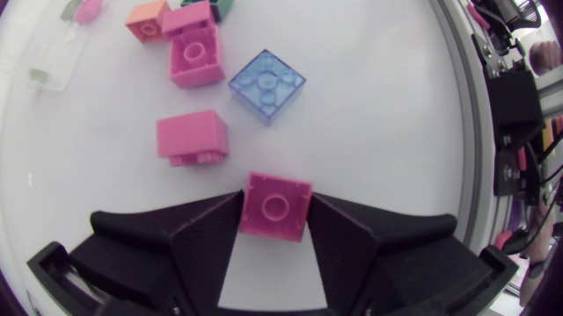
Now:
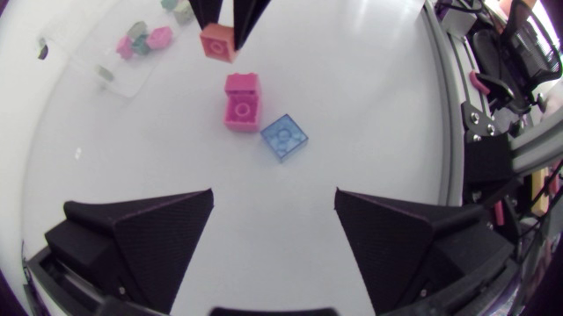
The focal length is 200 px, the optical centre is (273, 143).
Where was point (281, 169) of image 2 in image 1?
[271, 136]
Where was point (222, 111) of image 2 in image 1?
[168, 64]
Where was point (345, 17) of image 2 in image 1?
out of view
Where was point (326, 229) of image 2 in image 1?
hidden
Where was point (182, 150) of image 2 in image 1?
[125, 138]
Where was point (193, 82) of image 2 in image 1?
[129, 42]
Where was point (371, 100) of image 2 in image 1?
[373, 27]
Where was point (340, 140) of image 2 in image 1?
[348, 79]
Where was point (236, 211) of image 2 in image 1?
hidden
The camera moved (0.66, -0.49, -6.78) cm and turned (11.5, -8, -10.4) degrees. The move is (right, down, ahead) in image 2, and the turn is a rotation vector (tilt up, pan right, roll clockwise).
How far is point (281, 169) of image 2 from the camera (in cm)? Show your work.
In image 1: (271, 136)
Lens distortion: small
Corrected for the turn = (271, 136) rotated by (-11.5, 8, 10.4) degrees = (297, 179)
Shift in x = 297 - 281 = 16 px
Pixels from centre = 297 - 273 = 24 px
Depth = (focal length × move right - pixels from centre × move ahead) / shift = (200 × 0.66 - 24 × (-6.78)) / 16 = (132 - (-162.72)) / 16 = 294.72 / 16 = 18.4 cm
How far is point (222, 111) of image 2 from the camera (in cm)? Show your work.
In image 1: (168, 64)
Lens distortion: too large to triangulate
Depth ≈ 21.0 cm
